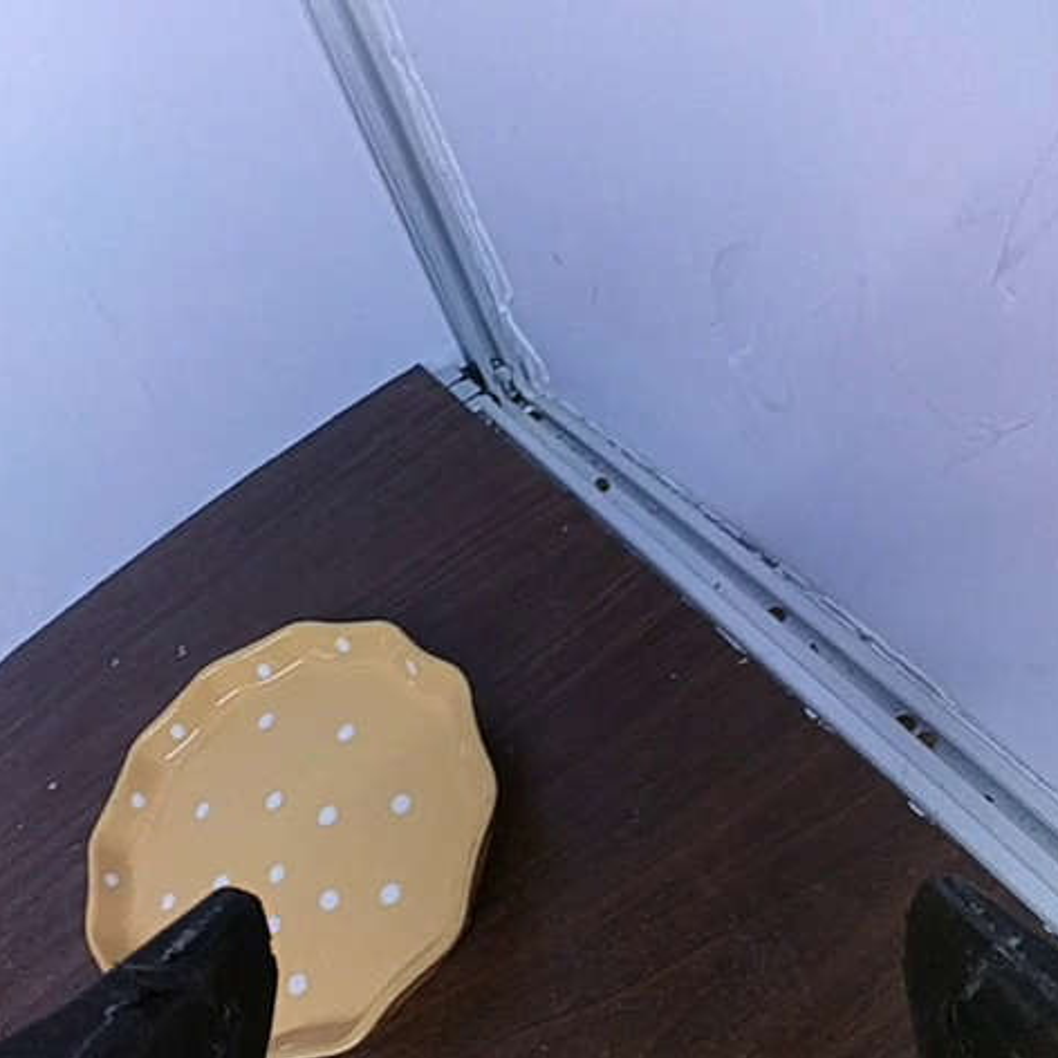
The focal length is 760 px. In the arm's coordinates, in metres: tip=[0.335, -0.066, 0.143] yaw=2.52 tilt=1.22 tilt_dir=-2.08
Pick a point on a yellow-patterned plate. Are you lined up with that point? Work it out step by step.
Yellow-patterned plate: pixel (314, 778)
Going straight down, the gripper lands at: (730, 1044)
Gap right in the image ≈ -0.152 m
Gap up in the image ≈ 0.108 m
Image right, in the arm's axes = (cos(yaw), sin(yaw)) = (cos(2.52), sin(2.52)) = (-0.813, 0.582)
Image up, in the arm's axes = (-sin(yaw), cos(yaw)) = (-0.582, -0.813)
Move = gap right × image right + gap up × image up = -0.152 × (-0.813, 0.582) + 0.108 × (-0.582, -0.813) = (0.061, -0.176) m
Goal = tip + move = (0.335, -0.066) + (0.061, -0.176) = (0.396, -0.242) m
Distance to move = √(0.061² + (-0.176)²) = 0.186 m
Lined up (within 0.02 m)? 0.186 ≥ 0.02, so no
